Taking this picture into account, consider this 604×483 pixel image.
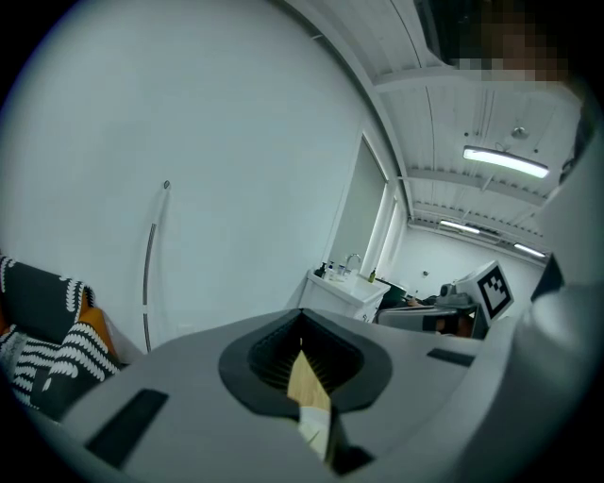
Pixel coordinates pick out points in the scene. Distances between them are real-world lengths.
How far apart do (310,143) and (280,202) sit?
0.461 meters

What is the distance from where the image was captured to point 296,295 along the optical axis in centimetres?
109.6

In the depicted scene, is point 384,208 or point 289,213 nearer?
point 289,213

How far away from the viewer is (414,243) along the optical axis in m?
4.148

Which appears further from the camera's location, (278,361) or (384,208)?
(384,208)

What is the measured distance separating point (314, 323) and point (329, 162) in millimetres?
1140

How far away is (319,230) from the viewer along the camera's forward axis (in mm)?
1098

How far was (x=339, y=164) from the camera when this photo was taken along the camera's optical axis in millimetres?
1081

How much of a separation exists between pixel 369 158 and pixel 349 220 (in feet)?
3.326

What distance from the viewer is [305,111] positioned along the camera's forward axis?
739mm

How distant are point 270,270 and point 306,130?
93.1 cm

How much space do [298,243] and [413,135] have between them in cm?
244.6

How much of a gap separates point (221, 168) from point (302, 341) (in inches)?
27.89

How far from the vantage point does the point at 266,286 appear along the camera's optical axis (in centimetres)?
87.4

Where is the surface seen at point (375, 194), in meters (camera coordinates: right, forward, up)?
(1.186, 2.147, 0.775)

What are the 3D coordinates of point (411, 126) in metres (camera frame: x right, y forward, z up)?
(1.558, 1.408, 1.649)

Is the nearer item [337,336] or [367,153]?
[337,336]

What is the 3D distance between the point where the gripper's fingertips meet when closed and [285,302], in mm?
1012

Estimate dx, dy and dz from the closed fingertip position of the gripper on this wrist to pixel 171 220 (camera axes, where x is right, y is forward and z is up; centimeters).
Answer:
(-54.8, 34.9, 14.1)

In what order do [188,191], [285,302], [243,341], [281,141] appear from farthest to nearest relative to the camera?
[285,302]
[281,141]
[188,191]
[243,341]

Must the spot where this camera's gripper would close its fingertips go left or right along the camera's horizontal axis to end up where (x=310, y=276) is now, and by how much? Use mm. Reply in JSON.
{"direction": "right", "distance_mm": 53}

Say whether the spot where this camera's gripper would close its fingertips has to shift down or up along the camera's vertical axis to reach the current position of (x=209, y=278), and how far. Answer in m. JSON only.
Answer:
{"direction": "down", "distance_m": 0.131}

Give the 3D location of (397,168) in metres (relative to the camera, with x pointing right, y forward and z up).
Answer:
(1.925, 2.407, 1.496)

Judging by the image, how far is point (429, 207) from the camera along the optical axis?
3.351 meters

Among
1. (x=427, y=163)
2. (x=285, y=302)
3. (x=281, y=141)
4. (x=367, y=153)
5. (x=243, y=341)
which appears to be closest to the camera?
(x=243, y=341)

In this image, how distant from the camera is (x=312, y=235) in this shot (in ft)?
3.474

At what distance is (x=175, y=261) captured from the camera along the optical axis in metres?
0.500
